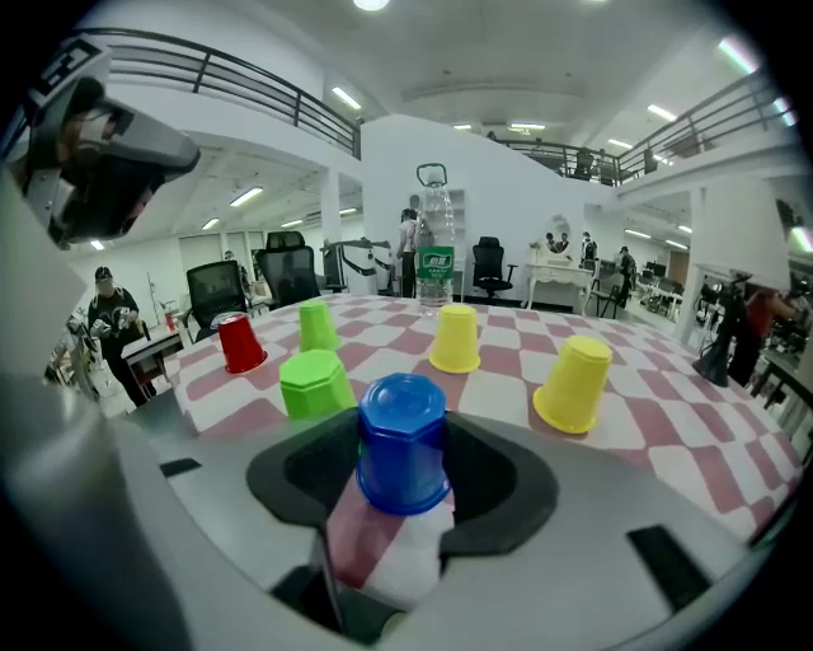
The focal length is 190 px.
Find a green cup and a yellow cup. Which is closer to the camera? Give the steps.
Green cup: pixel (318, 333), depth ≈ 29.0 cm
Yellow cup: pixel (452, 354), depth ≈ 24.1 cm
Compare the depths: 24.1 < 29.0
Closer to the camera: yellow cup
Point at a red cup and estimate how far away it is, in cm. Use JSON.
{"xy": [244, 354], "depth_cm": 23.8}
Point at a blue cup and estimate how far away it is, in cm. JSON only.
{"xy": [402, 478], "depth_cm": 7.2}
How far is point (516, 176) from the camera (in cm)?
235.4
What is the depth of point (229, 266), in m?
1.36
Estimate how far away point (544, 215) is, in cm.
241.2
